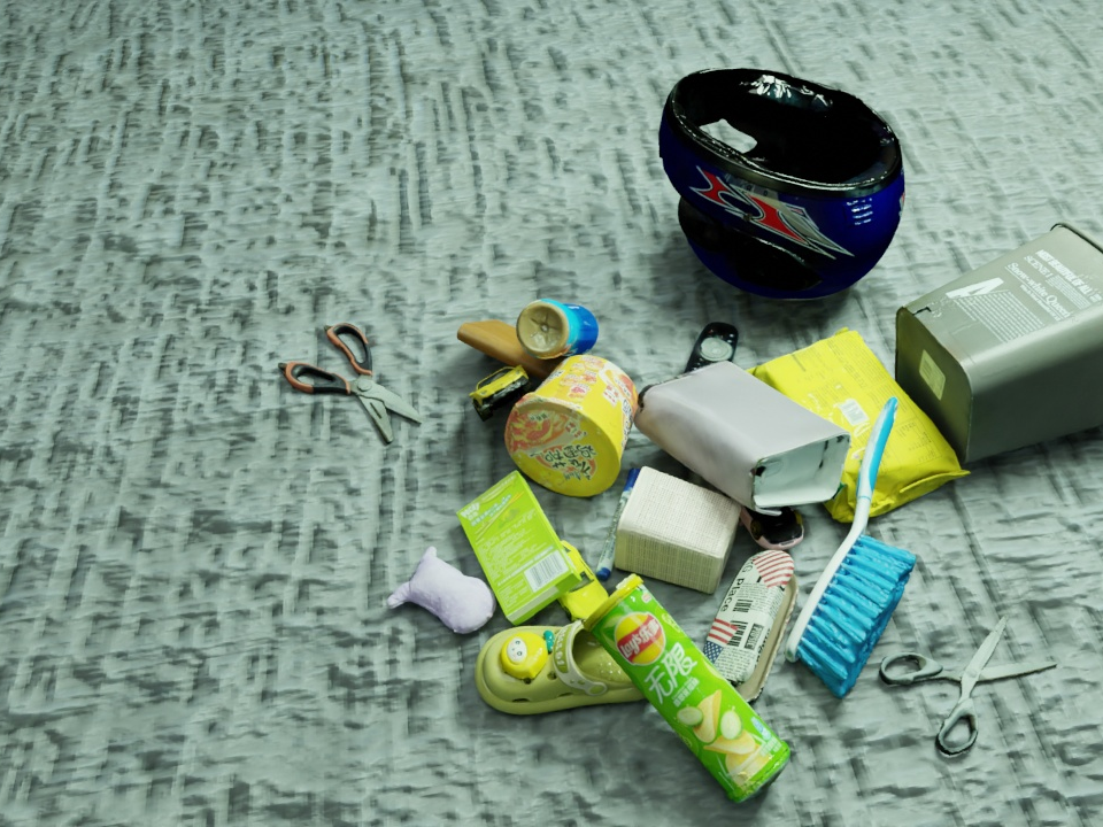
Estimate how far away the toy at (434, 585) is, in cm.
110.0
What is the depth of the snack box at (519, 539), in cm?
112.0
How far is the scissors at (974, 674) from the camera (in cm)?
102.7
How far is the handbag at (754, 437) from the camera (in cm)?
114.2
